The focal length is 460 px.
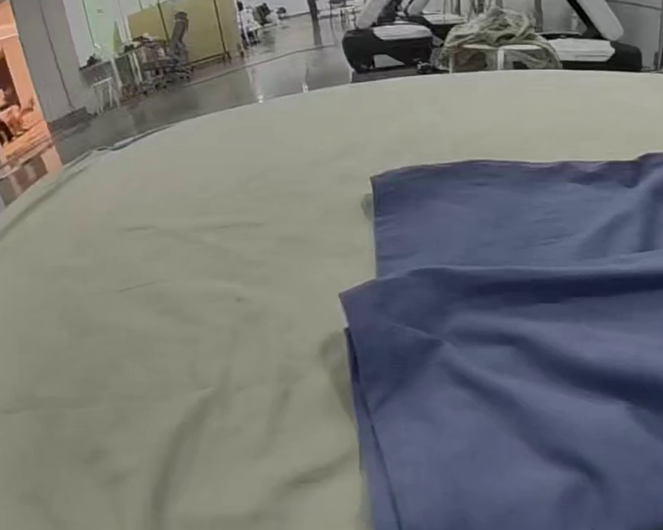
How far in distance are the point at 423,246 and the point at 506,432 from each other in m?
0.15

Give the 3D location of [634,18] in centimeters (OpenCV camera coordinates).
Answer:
(224.9, -215.2, 281.4)

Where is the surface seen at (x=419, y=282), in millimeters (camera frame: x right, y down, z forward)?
(48, 9, 244)

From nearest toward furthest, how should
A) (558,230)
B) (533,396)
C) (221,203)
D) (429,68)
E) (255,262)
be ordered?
(533,396), (558,230), (255,262), (221,203), (429,68)

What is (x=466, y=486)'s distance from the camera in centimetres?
15.2

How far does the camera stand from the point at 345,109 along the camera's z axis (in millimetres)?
700

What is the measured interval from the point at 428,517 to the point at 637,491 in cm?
8.1

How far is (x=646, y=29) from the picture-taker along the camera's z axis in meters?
2.70

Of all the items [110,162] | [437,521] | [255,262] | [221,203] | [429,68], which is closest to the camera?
[437,521]

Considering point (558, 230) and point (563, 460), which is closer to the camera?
point (563, 460)

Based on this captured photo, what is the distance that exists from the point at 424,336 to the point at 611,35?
272.9cm

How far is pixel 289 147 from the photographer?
22.46 inches

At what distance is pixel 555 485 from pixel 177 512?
0.520 ft

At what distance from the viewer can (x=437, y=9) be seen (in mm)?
4566

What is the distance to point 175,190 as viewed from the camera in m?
0.53

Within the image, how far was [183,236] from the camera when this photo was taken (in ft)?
1.35

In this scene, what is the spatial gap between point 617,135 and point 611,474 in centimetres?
45.4

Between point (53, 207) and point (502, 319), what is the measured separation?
723mm

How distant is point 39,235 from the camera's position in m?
0.57

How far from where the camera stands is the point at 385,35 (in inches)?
133.09

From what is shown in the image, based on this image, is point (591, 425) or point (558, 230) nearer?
point (591, 425)

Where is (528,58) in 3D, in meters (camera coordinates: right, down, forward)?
(0.578, -0.682, 1.276)

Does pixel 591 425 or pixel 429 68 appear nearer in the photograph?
pixel 591 425
